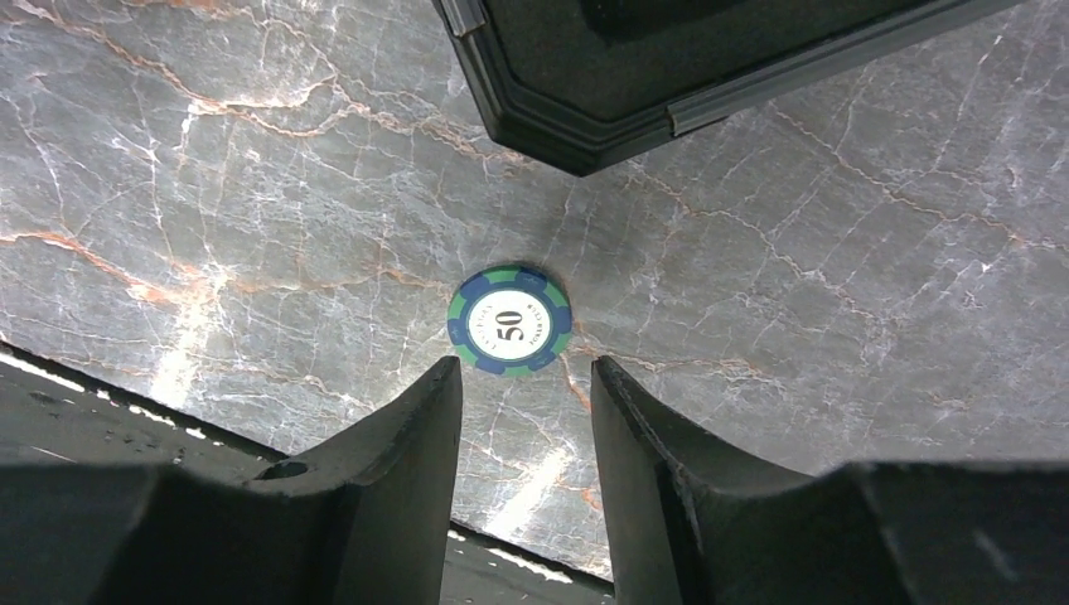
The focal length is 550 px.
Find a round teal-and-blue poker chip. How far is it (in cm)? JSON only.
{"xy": [509, 311], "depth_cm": 17.3}
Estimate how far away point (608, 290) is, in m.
0.173
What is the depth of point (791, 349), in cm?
18.6
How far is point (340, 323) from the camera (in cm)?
17.7
